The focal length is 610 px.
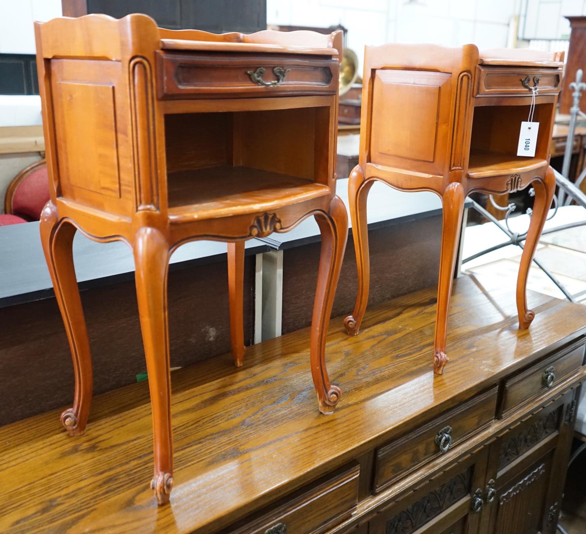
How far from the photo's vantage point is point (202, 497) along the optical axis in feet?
3.38

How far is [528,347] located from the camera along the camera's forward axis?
5.33 ft

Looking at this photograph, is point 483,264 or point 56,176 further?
point 483,264

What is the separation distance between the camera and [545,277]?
2.94 m

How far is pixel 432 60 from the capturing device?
1.31 m

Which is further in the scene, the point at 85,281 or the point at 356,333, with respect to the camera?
the point at 356,333

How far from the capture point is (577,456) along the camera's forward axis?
2631 millimetres

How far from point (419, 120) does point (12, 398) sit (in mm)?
1035

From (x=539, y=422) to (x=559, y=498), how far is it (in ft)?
1.41

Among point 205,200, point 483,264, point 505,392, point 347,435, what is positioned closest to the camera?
point 205,200

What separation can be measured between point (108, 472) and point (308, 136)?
714 mm

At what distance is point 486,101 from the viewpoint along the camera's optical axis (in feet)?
4.37

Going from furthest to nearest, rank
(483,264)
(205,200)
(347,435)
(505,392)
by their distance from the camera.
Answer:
(483,264) > (505,392) > (347,435) > (205,200)

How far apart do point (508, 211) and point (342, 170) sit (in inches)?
65.5

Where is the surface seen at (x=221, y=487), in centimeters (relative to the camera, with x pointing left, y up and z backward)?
(12, -38, -105)

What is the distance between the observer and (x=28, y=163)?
98.3 inches

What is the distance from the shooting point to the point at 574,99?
354 cm

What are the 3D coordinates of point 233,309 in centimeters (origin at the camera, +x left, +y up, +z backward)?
(14, -10, -142)

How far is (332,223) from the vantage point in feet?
3.84

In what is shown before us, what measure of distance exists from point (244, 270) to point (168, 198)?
538 millimetres

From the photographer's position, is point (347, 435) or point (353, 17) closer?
point (347, 435)

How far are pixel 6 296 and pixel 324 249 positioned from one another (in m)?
0.59

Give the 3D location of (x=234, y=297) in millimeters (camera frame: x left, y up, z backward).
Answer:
(134, -71, -1411)
